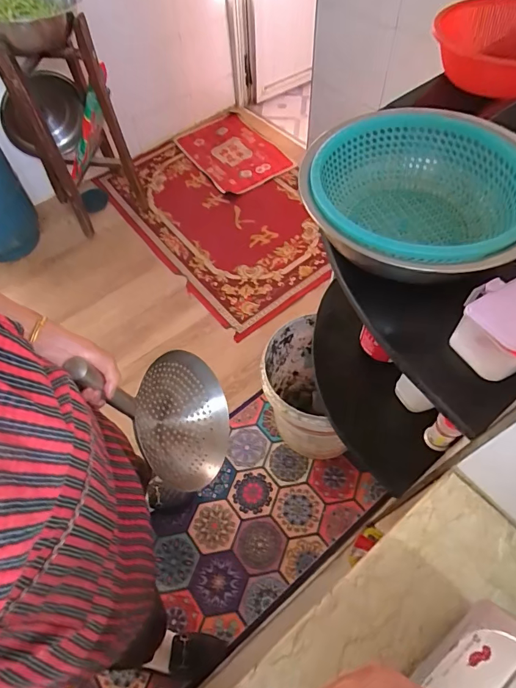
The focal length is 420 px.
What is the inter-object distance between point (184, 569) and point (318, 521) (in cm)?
38.0

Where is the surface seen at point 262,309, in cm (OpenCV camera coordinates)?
(1.6, -13.1, 155.5)

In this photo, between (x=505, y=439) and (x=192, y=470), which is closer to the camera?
(x=505, y=439)

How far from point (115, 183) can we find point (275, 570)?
71.94 inches

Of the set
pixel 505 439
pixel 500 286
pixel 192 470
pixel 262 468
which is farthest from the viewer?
pixel 262 468

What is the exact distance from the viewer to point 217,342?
151.2cm

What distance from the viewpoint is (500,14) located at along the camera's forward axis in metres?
0.915

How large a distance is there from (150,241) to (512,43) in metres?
1.396

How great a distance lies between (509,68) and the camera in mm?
788

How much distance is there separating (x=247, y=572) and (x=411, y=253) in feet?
3.080

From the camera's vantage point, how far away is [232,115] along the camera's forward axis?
2152mm

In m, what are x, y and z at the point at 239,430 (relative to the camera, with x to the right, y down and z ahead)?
(-0.060, 0.271, 1.319)

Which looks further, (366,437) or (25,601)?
(366,437)

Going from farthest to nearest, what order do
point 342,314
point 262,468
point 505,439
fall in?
point 262,468 → point 342,314 → point 505,439

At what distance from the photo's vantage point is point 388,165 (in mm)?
714

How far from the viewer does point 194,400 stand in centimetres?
94.5

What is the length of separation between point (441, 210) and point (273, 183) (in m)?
1.359

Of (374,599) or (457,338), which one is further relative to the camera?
(457,338)

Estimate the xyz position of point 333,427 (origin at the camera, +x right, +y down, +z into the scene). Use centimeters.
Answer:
(16.7, 18.6, 95.1)

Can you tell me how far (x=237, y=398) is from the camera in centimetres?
140.0

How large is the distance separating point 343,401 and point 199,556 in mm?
589

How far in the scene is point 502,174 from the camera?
24.87 inches

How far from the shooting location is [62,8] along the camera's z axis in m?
1.268
